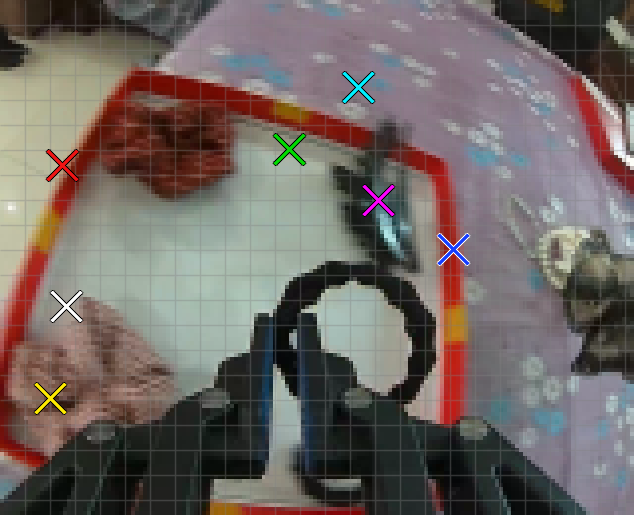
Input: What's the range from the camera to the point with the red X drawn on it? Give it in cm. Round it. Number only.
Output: 98
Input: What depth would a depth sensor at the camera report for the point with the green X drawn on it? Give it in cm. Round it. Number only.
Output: 27
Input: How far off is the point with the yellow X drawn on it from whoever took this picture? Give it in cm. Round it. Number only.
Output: 14
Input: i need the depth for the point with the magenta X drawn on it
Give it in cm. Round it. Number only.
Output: 24
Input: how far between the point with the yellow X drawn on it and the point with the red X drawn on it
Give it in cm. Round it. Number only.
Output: 115
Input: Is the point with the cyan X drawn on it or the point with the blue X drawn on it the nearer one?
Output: point with the blue X drawn on it
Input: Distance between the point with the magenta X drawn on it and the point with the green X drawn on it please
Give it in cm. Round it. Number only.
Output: 8
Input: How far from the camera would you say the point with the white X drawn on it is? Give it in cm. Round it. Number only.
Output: 18
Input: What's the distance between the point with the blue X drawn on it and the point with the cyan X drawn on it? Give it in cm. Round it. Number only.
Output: 19
